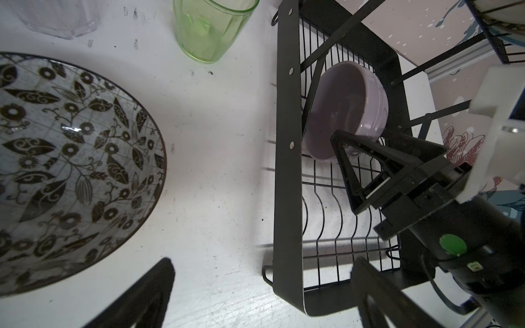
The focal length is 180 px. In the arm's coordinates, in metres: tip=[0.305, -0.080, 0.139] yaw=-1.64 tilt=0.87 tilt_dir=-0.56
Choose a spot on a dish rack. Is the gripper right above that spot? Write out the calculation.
Dish rack: pixel (321, 237)
Where the gripper would land: (201, 239)
Error right in the picture ≈ 0.177 m
Error up in the picture ≈ -0.007 m
Picture right, in the arm's axes = (cos(yaw), sin(yaw)) = (cos(-1.64), sin(-1.64)) = (-0.069, -0.998)
Picture up, in the arm's axes = (-sin(yaw), cos(yaw)) = (0.998, -0.069)
Move = error right × picture right + error up × picture up = 0.177 × (-0.069, -0.998) + (-0.007) × (0.998, -0.069) = (-0.019, -0.176) m
Goal = tip + move = (0.305, -0.080) + (-0.019, -0.176) = (0.286, -0.256) m
Length of the move = √((-0.019)² + (-0.176)²) = 0.177 m
Lined up (within 0.02 m)? 0.177 ≥ 0.02, so no
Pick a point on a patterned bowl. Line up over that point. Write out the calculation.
Patterned bowl: pixel (82, 152)
Where the gripper would land: (201, 239)
Error right in the picture ≈ -0.102 m
Error up in the picture ≈ 0.068 m
Picture right, in the arm's axes = (cos(yaw), sin(yaw)) = (cos(-1.64), sin(-1.64)) = (-0.069, -0.998)
Picture up, in the arm's axes = (-sin(yaw), cos(yaw)) = (0.998, -0.069)
Move = error right × picture right + error up × picture up = -0.102 × (-0.069, -0.998) + 0.068 × (0.998, -0.069) = (0.075, 0.097) m
Goal = tip + move = (0.305, -0.080) + (0.075, 0.097) = (0.380, 0.017) m
Length of the move = √(0.075² + 0.097²) = 0.123 m
Lined up to begin with (within 0.02 m)? 0.123 ≥ 0.02, so no
